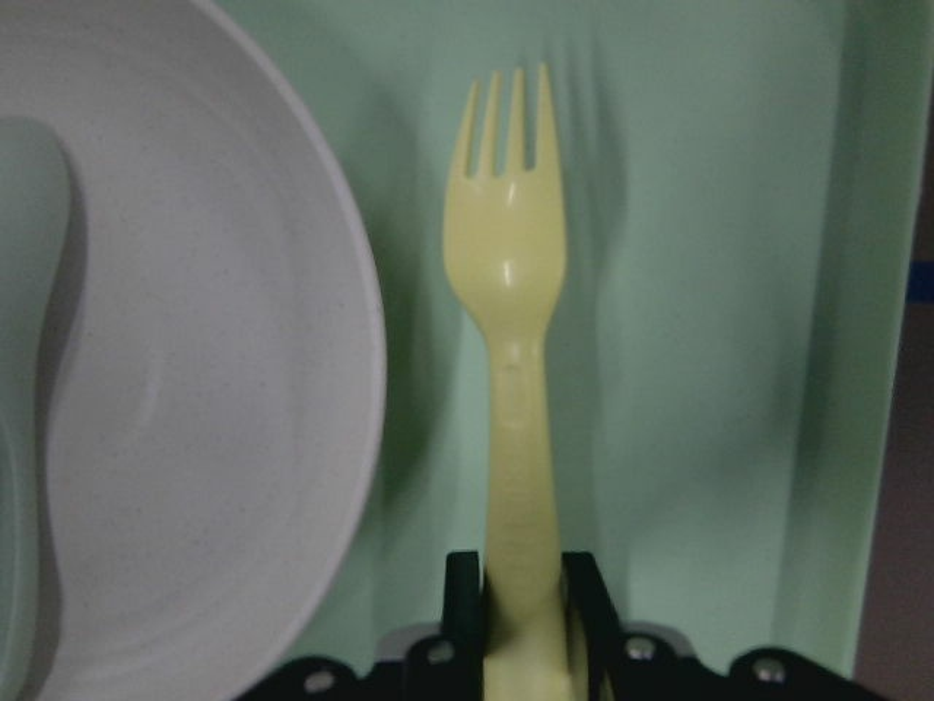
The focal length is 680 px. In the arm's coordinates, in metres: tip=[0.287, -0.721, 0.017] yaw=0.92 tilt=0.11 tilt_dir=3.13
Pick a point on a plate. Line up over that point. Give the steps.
Plate: at (212, 386)
Spot straight below the gripper: (520, 596)
Error right in the image ≈ -0.080 m
Error up in the image ≈ 0.050 m
Image right, in the arm's axes = (cos(yaw), sin(yaw)) = (cos(0.92), sin(0.92)) = (0.606, 0.796)
Image up, in the arm's axes = (-sin(yaw), cos(yaw)) = (-0.796, 0.606)
Move = error right · image right + error up · image up = -0.080 · (0.606, 0.796) + 0.050 · (-0.796, 0.606) = (-0.088, -0.033) m
New position = tip + move = (0.287, -0.721) + (-0.088, -0.033) = (0.199, -0.754) m
Length of the move = √((-0.088)² + (-0.033)²) = 0.094 m
Lined up already (within 0.02 m)? 0.094 ≥ 0.02, so no
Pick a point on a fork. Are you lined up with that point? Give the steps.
Fork: at (504, 212)
Spot straight below the gripper: (520, 596)
Error right in the image ≈ -0.002 m
Error up in the image ≈ 0.089 m
Image right, in the arm's axes = (cos(yaw), sin(yaw)) = (cos(0.92), sin(0.92)) = (0.606, 0.796)
Image up, in the arm's axes = (-sin(yaw), cos(yaw)) = (-0.796, 0.606)
Move = error right · image right + error up · image up = -0.002 · (0.606, 0.796) + 0.089 · (-0.796, 0.606) = (-0.072, 0.052) m
New position = tip + move = (0.287, -0.721) + (-0.072, 0.052) = (0.215, -0.669) m
Length of the move = √((-0.072)² + 0.052²) = 0.089 m
Lined up (within 0.02 m)? 0.089 ≥ 0.02, so no
